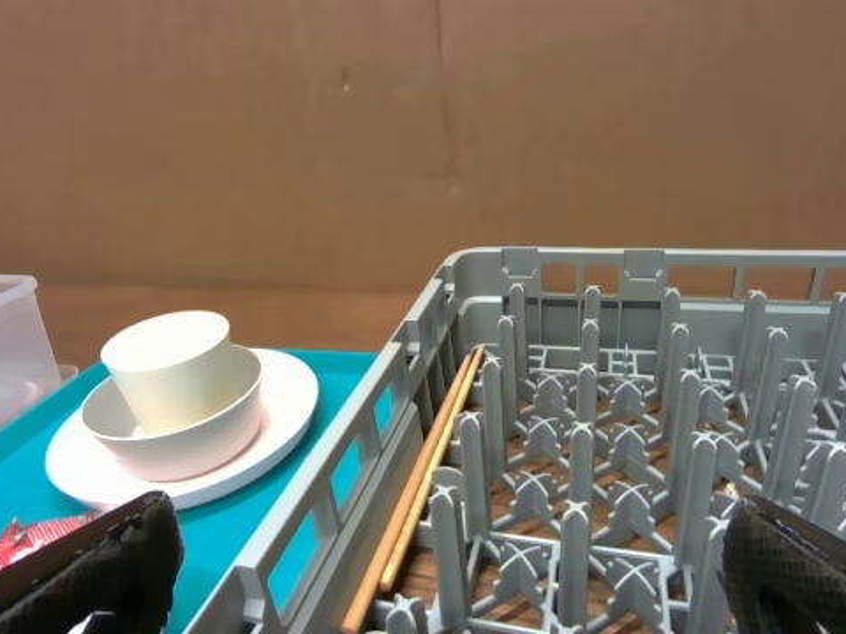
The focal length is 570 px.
- If I'm looking into the lens and want the red wrapper at (22,539) moved next to the thin wooden stick at (358,608), do I move it to my right or left?
= left
- In a mirrored copy of the camera image, which side of the red wrapper at (22,539) would the thin wooden stick at (358,608) appear on: left or right?
= left
